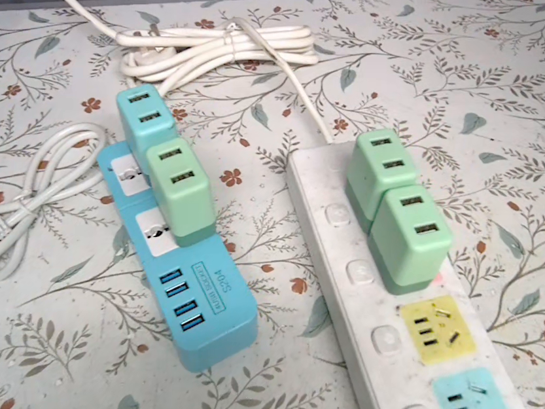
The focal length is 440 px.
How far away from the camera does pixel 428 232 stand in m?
0.226

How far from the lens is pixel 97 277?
29.0cm

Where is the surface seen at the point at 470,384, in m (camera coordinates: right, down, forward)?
(0.105, 0.090, 0.225)

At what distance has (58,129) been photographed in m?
0.361

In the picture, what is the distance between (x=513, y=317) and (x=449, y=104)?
198mm

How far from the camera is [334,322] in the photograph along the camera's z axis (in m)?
0.265

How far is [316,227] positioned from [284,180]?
0.236 feet

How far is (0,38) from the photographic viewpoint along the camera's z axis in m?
0.437

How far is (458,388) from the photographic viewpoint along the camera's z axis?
0.223 meters

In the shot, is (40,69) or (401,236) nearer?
(401,236)

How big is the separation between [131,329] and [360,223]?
15.6 centimetres

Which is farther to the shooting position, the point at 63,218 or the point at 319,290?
the point at 63,218

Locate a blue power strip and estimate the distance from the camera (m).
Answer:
[181, 255], 0.265 m

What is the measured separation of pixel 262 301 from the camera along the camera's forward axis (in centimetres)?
28.3

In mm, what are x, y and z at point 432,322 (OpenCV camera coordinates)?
(92, 64, 245)

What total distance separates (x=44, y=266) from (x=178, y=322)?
0.115 meters

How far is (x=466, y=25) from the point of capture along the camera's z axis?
1.577 ft

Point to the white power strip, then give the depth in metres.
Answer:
(402, 324), 0.244 metres

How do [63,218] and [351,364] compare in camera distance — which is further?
[63,218]
